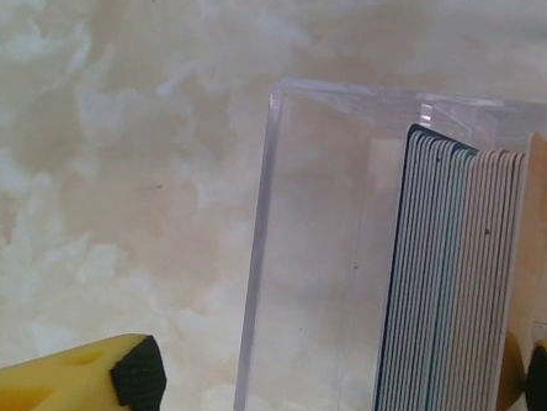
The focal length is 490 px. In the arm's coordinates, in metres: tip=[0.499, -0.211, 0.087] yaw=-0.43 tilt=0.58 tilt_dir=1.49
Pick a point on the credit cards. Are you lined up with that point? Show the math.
Credit cards: pixel (446, 304)
Where the gripper would land: (388, 306)
Gap right in the image ≈ 0.019 m
Gap up in the image ≈ 0.012 m
Image right, in the arm's axes = (cos(yaw), sin(yaw)) = (cos(-0.43), sin(-0.43)) = (0.909, -0.417)
Image up, in the arm's axes = (-sin(yaw), cos(yaw)) = (0.417, 0.909)
Move = gap right × image right + gap up × image up = 0.019 × (0.909, -0.417) + 0.012 × (0.417, 0.909) = (0.022, 0.003) m
Target = tip + move = (0.499, -0.211) + (0.022, 0.003) = (0.521, -0.208) m
Length of the move = √(0.022² + 0.003²) = 0.022 m
Lined up (within 0.02 m)? 0.022 ≥ 0.02, so no
